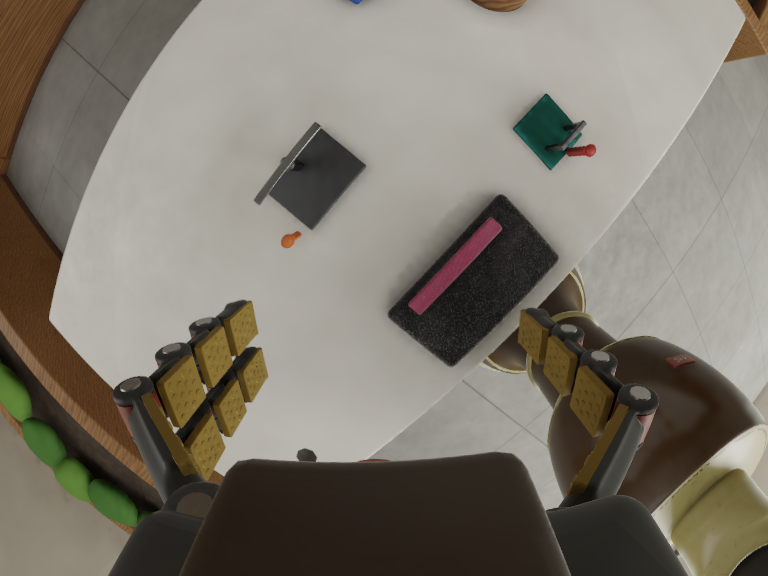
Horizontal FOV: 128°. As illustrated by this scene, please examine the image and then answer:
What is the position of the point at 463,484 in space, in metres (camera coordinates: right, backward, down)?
(0.007, -0.027, 0.018)

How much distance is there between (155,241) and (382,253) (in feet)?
1.31

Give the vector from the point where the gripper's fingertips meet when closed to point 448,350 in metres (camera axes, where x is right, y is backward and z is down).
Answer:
(0.101, -0.373, 0.078)

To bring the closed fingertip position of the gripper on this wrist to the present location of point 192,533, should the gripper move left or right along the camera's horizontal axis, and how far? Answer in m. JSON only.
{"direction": "left", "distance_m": 0.033}

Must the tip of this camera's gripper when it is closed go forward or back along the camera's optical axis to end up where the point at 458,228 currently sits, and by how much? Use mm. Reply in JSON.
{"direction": "forward", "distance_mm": 335}

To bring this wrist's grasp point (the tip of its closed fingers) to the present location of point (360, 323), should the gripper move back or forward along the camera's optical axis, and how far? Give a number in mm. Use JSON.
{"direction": "forward", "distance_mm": 382}

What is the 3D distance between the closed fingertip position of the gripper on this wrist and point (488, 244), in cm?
36.4

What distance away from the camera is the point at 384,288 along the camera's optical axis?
53.2 cm

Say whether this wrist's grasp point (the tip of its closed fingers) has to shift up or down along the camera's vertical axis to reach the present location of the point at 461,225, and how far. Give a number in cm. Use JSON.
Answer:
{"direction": "up", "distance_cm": 11.7}

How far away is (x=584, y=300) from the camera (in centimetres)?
111.0

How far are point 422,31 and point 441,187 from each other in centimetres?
24.7

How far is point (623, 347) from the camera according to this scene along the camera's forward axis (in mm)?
524

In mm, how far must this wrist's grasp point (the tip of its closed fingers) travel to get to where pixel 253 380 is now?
70

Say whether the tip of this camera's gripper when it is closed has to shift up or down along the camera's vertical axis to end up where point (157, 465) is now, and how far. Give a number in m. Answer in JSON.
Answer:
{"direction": "down", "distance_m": 0.018}

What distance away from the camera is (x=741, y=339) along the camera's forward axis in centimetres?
141.2

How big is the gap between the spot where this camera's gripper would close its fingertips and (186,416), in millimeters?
101

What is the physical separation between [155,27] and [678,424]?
2.03m

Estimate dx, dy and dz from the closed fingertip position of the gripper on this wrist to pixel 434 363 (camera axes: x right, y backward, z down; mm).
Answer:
(84, -405, 106)

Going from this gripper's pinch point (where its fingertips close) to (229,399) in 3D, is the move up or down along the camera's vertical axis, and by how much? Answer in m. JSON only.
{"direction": "down", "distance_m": 0.024}

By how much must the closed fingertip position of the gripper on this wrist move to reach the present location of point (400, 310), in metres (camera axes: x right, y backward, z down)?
(0.023, -0.352, 0.011)
